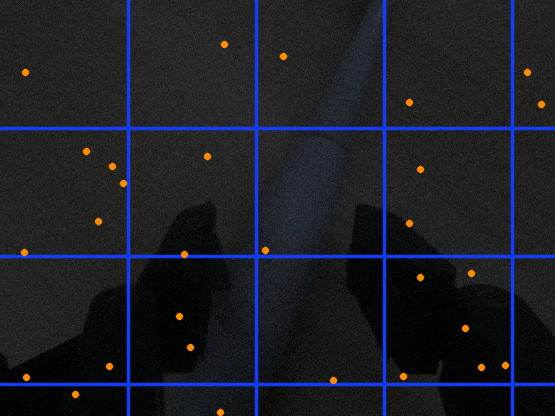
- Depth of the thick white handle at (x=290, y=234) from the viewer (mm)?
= 110
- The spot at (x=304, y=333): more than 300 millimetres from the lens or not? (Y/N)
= N
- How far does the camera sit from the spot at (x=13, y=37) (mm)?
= 133
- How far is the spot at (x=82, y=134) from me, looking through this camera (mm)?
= 130
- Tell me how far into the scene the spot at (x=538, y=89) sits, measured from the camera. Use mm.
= 143
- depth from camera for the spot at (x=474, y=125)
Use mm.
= 139
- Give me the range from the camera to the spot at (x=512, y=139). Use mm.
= 140
